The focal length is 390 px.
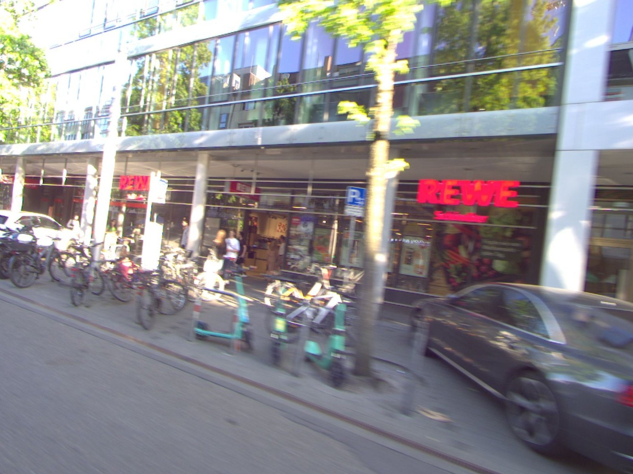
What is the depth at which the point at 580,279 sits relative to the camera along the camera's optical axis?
719 cm

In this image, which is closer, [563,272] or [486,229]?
[563,272]

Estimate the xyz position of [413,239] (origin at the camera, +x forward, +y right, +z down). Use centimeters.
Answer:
(1238, 302, 7)

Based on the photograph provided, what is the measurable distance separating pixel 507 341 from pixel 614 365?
1225 mm

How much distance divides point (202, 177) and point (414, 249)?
7173 mm

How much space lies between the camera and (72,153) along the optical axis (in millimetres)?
15756

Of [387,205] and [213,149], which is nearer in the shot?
[387,205]

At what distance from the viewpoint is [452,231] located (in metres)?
11.8

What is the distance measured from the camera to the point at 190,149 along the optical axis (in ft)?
41.0

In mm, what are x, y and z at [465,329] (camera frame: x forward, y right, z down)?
(5315, 1985, 1196)

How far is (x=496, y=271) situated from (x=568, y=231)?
13.0 feet

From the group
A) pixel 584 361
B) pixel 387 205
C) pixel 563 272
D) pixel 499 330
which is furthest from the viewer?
pixel 387 205

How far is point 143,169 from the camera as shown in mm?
16604

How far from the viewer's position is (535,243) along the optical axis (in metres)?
10.8

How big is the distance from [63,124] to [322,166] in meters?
12.2

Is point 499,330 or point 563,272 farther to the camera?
point 563,272

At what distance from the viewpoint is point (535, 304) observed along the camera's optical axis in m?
4.36

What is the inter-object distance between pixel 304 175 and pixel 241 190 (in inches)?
89.2

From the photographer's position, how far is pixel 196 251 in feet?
41.6

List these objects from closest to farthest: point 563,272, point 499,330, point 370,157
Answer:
point 499,330
point 370,157
point 563,272

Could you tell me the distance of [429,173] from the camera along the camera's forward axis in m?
11.2

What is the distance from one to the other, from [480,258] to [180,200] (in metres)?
12.6

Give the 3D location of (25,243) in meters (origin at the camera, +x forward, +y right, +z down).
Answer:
(9.88, -7.66, 0.17)
